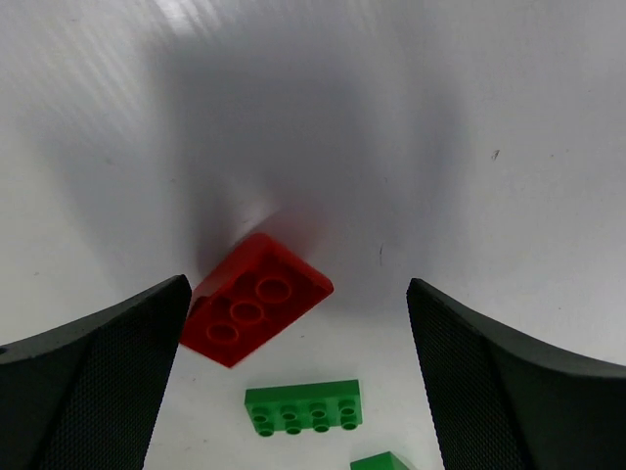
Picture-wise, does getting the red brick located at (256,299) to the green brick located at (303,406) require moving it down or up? down
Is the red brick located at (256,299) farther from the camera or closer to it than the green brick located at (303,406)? closer
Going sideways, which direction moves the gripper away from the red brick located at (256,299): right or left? right
